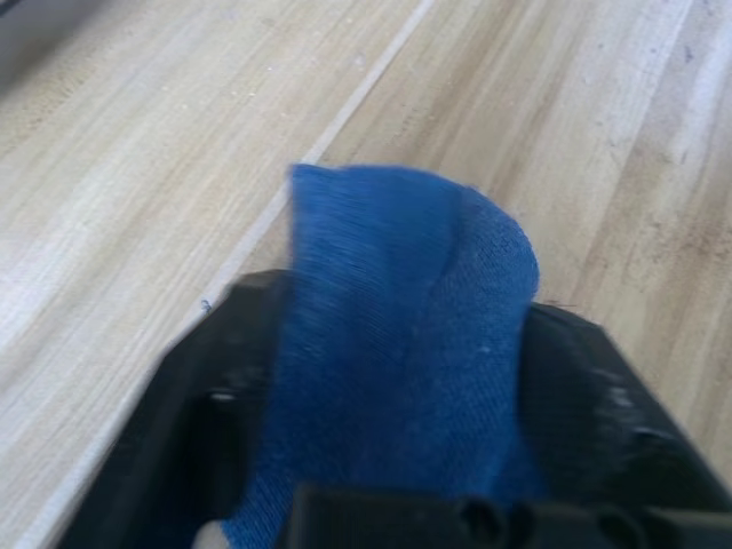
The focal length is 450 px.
Taking depth into account, what's the distance between the blue sock at pixel (400,344) and the spot at pixel (588,212) in cm?
Straight line: 7.7 cm.

How far away from the viewer does the spot at pixel (613,307) sit in cm?
That's 11.9 cm.

Estimate the real-world distance between the spot at pixel (637,95) and the spot at pixel (375,200). [cm]
roughly 10.6 cm

Okay, the spot at pixel (375,200) versus the spot at pixel (588,212): which one's closer to the camera?
Going with the spot at pixel (375,200).

